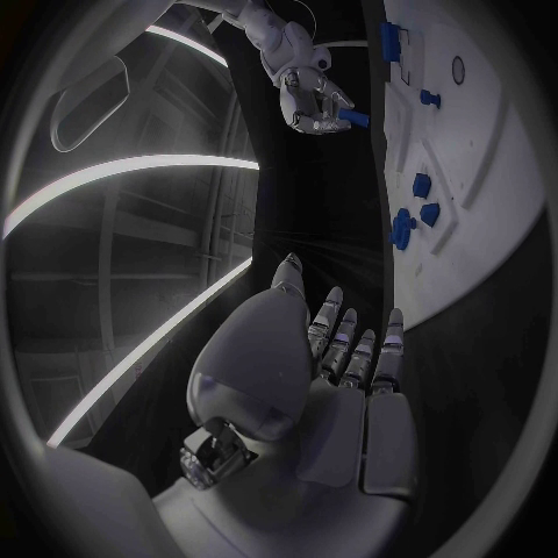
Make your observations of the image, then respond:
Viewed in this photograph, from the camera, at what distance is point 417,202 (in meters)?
0.163

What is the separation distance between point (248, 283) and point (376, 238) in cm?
103.3

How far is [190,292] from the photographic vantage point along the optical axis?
2.515 m

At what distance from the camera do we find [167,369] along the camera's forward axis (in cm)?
70.3

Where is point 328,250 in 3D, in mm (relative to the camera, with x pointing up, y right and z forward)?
(181, 357, 1176)

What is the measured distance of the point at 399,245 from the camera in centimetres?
22.5

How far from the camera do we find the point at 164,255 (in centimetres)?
194.6

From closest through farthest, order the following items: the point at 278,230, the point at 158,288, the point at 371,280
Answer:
1. the point at 371,280
2. the point at 278,230
3. the point at 158,288

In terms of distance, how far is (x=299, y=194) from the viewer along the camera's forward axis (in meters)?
1.322

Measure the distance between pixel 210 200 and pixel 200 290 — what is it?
1184 millimetres

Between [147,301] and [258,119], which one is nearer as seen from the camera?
[258,119]

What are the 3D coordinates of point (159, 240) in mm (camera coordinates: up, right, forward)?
(427, -1633, 1720)

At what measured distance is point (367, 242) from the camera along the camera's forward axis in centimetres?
102.6

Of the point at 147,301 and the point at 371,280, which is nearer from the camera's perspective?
the point at 371,280

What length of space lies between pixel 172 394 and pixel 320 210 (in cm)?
139.5

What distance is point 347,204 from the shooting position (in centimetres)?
109.8

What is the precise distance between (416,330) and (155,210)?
103.15 inches

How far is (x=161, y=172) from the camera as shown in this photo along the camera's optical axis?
1.667m

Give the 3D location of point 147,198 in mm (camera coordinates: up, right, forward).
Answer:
(879, -1811, 1557)

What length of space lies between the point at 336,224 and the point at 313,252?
10.03 inches

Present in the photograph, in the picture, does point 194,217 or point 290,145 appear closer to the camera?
point 290,145

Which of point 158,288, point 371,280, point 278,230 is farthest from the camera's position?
point 158,288

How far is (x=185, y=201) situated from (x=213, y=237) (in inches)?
26.47
